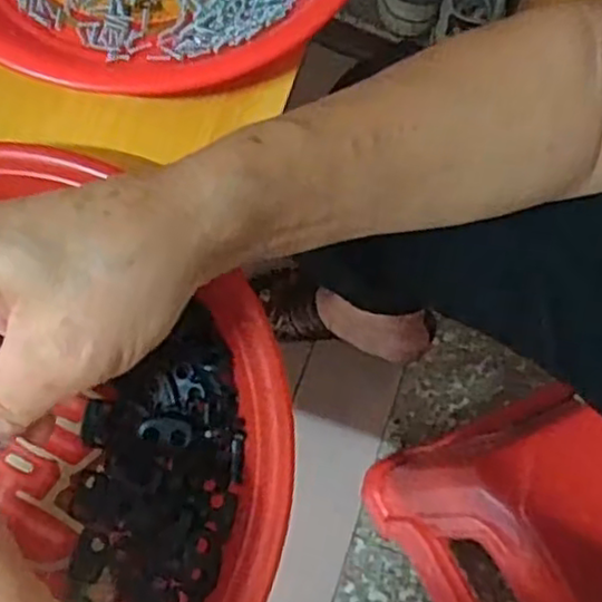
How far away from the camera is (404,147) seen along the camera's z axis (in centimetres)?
27.0

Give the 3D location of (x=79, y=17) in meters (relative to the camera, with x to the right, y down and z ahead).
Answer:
(-0.108, -0.139, 0.347)

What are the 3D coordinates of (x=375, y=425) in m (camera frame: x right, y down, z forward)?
(0.077, 0.129, 0.832)

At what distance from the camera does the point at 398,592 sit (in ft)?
2.548

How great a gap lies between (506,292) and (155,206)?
252 mm

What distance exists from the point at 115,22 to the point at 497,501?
1.293 ft

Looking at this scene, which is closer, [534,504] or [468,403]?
[534,504]

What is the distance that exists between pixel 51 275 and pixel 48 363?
24mm

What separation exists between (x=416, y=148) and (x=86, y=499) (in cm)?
17.8

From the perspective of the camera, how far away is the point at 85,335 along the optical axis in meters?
0.202

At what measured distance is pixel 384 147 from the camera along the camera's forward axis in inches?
10.45

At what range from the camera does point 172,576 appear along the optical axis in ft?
0.906

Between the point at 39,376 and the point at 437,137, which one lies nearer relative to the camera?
the point at 39,376

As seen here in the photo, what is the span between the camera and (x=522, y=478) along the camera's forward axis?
52.0cm

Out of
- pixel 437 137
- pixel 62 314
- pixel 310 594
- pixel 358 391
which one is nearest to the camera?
pixel 62 314

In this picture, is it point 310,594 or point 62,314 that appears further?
point 310,594

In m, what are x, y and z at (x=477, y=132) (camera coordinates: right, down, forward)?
(0.065, -0.064, 0.279)

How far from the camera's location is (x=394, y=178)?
0.275 metres

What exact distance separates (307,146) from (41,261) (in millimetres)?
94

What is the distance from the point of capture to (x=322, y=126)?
24.9cm

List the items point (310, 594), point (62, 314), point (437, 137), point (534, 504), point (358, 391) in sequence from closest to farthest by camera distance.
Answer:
1. point (62, 314)
2. point (437, 137)
3. point (534, 504)
4. point (310, 594)
5. point (358, 391)

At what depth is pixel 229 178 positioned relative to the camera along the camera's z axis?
0.225 m

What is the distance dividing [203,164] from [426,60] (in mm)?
116
